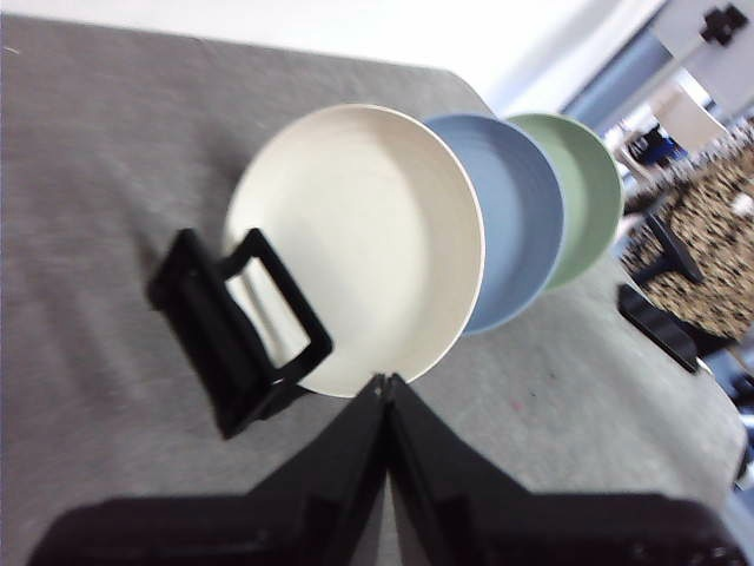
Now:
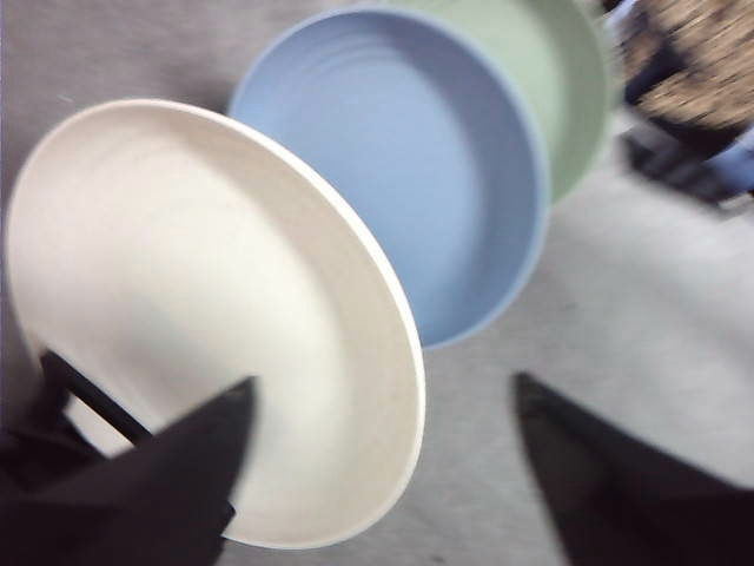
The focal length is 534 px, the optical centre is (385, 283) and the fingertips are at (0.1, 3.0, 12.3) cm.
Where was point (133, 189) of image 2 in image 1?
[332, 160]
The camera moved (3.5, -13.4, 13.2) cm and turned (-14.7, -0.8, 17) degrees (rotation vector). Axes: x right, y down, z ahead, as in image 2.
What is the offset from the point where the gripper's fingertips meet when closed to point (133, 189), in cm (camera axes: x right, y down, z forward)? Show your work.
In image 1: (332, 160)
Lens distortion: small
Without the rotation = (332, 160) rotated by (14.7, 0.8, -17) degrees = (277, 28)
Parallax in y = 28 - 189 = -161 px
Pixels from centre = 28 - 283 = -255 px
Depth = (focal length * move down - pixels from centre * move ahead) / parallax = (534 * (-13.4) - (-255) * 13.2) / (-161) = (-7155.6 - (-3366)) / (-161) = -3789.6 / (-161) = 23.5 cm
Right of the camera = (x - centre x) * depth / focal length = (133 - 385) * 23.5 / 534 = -11.1 cm
Down from the camera = (y - centre y) * depth / focal length = (189 - 283) * 23.5 / 534 = -4.1 cm
Offset = (right, down, depth) - fingertips = (-11.1, -4.1, 23.5) - (0.1, 3.0, 12.3) = (-11.2, -7.1, 11.2) cm
Would closing now pinch that exact spot? no
